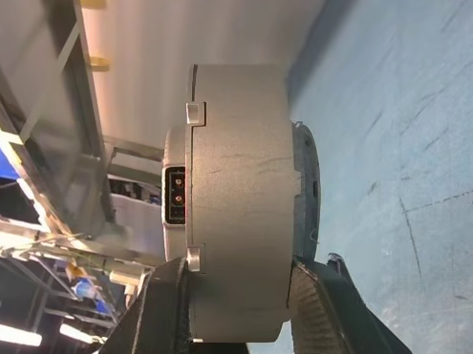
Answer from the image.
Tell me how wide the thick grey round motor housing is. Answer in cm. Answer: 4.2 centimetres
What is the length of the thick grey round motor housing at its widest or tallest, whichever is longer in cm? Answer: 7.9 centimetres
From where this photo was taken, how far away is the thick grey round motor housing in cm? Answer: 9.1 centimetres
